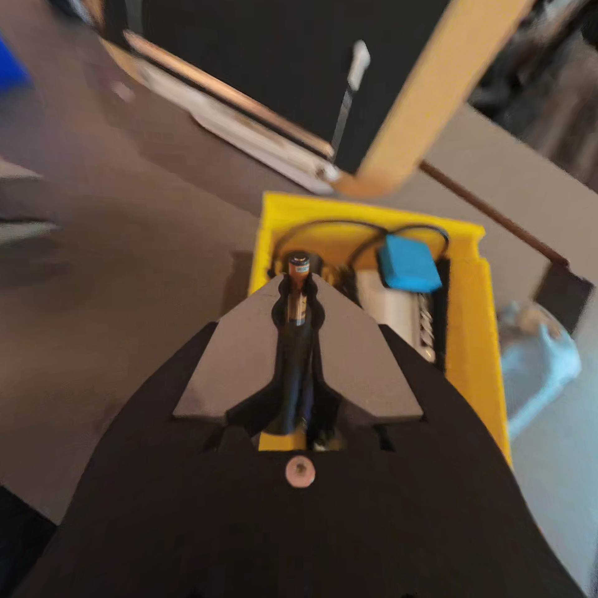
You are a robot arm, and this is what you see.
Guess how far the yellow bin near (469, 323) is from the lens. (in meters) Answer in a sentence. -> Looking through the camera, the yellow bin near (469, 323) is about 0.238 m away.
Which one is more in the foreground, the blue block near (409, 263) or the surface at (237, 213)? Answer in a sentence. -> Of the blue block near (409, 263) and the surface at (237, 213), nearest the camera position is the blue block near (409, 263).
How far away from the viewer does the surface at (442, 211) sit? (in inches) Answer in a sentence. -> Along the camera's viewing axis, the surface at (442, 211) is 14.6 in out.
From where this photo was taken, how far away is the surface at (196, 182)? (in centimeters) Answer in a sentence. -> The estimated depth of the surface at (196, 182) from the camera is 32.2 cm.
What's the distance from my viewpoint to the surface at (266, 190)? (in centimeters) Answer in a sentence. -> The distance between the lens and the surface at (266, 190) is 33.5 cm.
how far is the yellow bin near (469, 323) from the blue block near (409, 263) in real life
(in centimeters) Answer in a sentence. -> Measured point to point, the blue block near (409, 263) and the yellow bin near (469, 323) are 8.2 cm apart.
